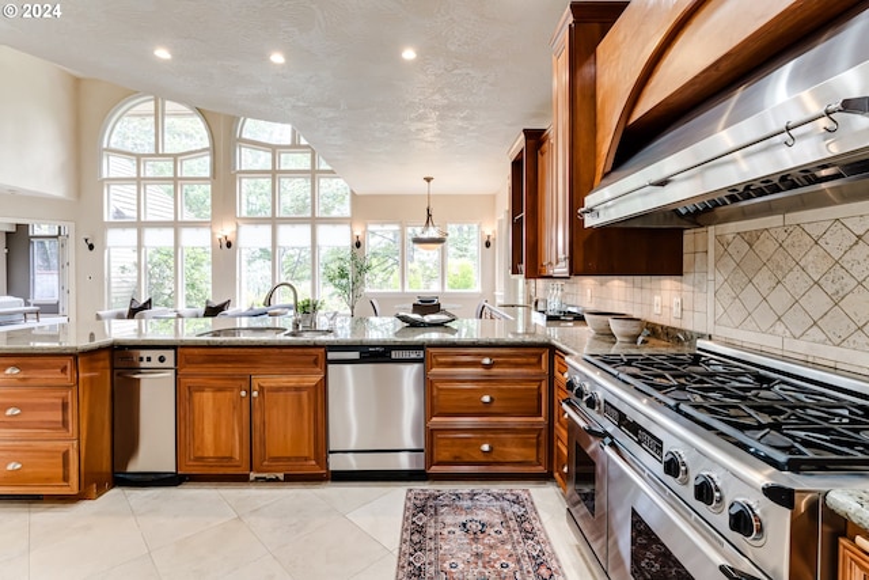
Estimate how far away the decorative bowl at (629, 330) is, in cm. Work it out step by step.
Edge pixels: (609, 324), (646, 324)
True span ≈ 20.1 cm
Apparent span = 646 - 609 = 37 px
Focal length ≈ 440 px
Distance = focal length · true span / apparent span = 440 · 20.1 / 37 = 239.0 cm
